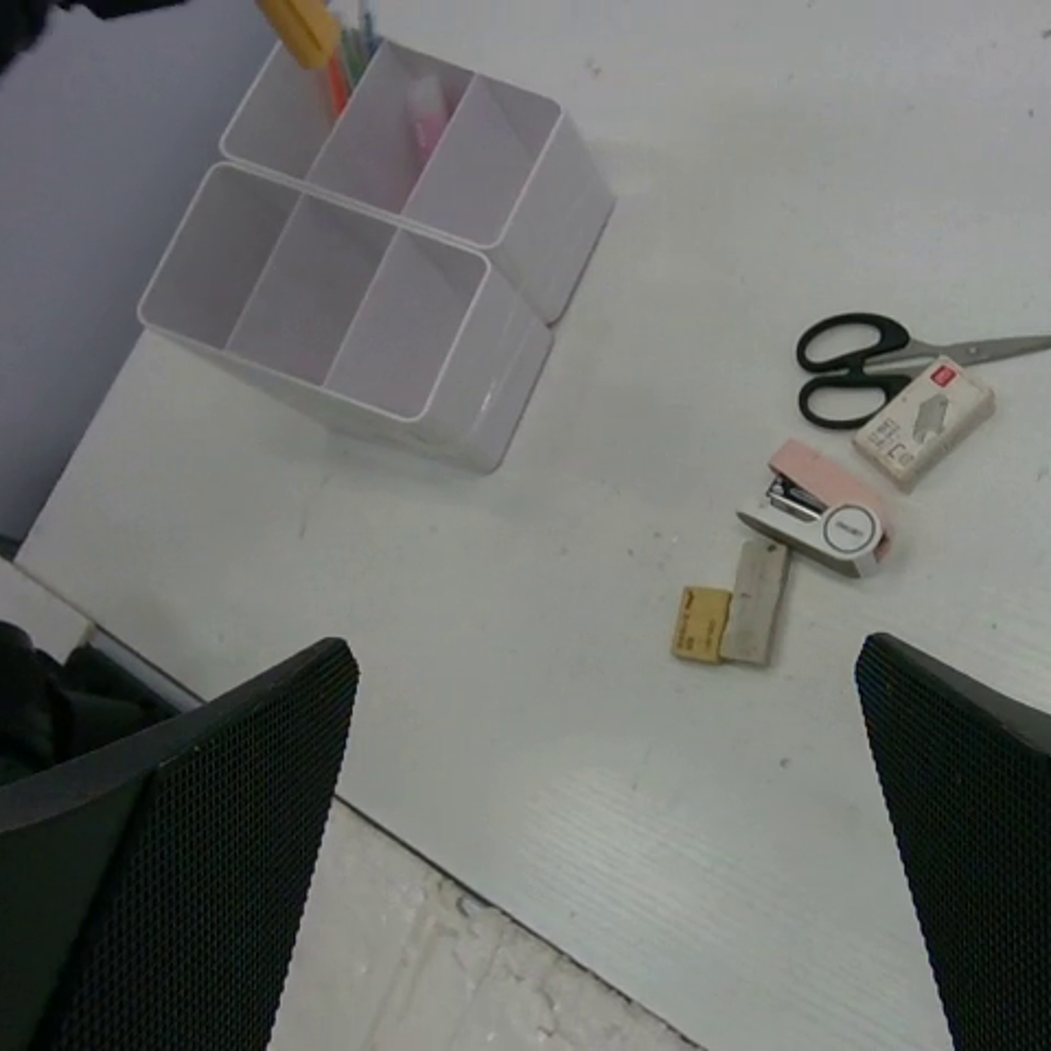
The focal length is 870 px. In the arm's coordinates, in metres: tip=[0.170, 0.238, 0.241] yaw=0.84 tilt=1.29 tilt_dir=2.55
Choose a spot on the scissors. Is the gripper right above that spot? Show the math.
Scissors: pixel (841, 373)
Spot straight below the gripper: (864, 780)
Gap right in the image ≈ 0.009 m (as if seen from straight overhead; perspective puts the point's pixel left of the landing spot)
Gap up in the image ≈ 0.181 m
Image right, in the arm's axes = (cos(yaw), sin(yaw)) = (cos(0.84), sin(0.84)) = (0.667, 0.745)
Image up, in the arm's axes = (-sin(yaw), cos(yaw)) = (-0.745, 0.667)
Move = gap right × image right + gap up × image up = 0.009 × (0.667, 0.745) + 0.181 × (-0.745, 0.667) = (-0.129, 0.127) m
New position = tip + move = (0.170, 0.238) + (-0.129, 0.127) = (0.041, 0.365) m
Distance to move = √((-0.129)² + 0.127²) = 0.181 m
Lined up (within 0.02 m)? 0.181 ≥ 0.02, so no
